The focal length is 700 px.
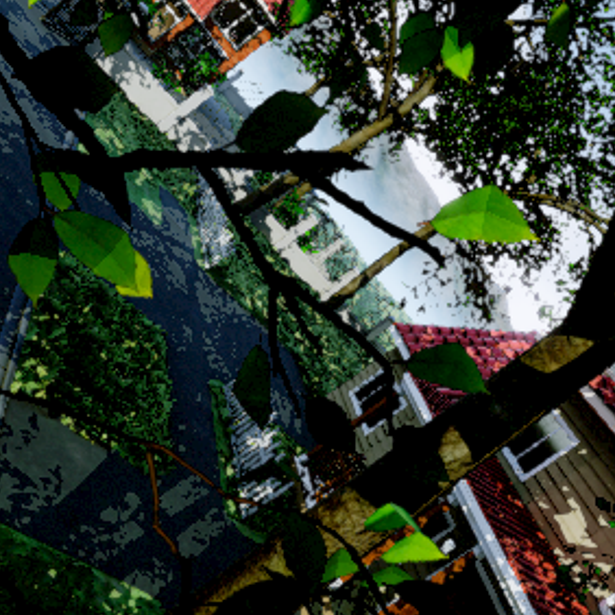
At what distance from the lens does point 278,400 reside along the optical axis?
17959mm

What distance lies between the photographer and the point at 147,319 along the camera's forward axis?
14720 millimetres

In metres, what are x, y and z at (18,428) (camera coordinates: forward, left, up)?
(9.22, 3.50, -1.54)

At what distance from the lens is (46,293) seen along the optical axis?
11970mm

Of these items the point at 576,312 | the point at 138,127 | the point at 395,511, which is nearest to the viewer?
the point at 395,511

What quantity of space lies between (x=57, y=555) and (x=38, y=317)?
4437mm

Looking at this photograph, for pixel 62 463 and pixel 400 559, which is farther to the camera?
pixel 62 463

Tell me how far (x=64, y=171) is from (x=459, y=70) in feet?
4.39

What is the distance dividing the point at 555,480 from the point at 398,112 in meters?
18.9

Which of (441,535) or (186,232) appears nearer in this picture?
(441,535)

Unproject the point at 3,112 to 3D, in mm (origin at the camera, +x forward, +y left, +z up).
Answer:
(15983, 6124, 3962)

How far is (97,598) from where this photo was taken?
8126 mm

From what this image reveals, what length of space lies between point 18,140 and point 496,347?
13.0 metres

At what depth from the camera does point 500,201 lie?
3.50ft

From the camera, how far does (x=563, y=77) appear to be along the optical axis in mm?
25320

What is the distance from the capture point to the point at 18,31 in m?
20.9

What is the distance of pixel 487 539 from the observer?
414 inches

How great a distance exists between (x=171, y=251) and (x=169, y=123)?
10.5 meters

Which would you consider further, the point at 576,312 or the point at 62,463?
the point at 62,463

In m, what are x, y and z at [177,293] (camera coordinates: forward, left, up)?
(17.26, 2.93, 0.27)

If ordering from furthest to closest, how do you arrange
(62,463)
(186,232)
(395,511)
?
(186,232) → (62,463) → (395,511)

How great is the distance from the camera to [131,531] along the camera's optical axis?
31.1 feet

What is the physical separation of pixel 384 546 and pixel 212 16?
33.9 m
